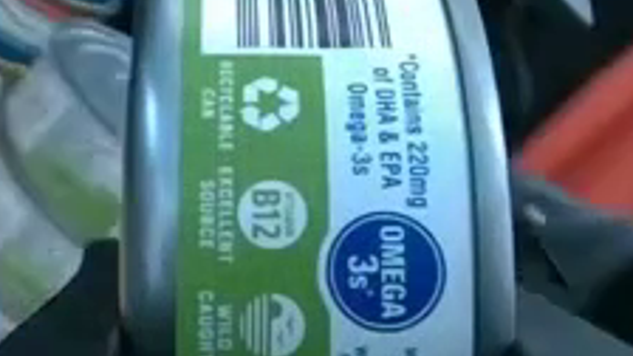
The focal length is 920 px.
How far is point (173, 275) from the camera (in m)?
0.08
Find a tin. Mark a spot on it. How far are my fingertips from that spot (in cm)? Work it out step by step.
Where the fingertips would meet: at (277, 293), depth ≈ 11.0 cm
Tin: at (317, 289), depth ≈ 7.9 cm
Ahead = object depth − fingertip depth = 7.9 − 11.0 = -3.1 cm
Right of the fingertips ≈ 0.1 cm
Down from the fingertips ≈ -0.6 cm
Total distance = √(ahead² + right² + down²) = √((-3.1)² + 0.1² + (-0.6)²) = 3.2 cm
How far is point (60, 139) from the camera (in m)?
0.26
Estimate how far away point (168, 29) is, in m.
0.09
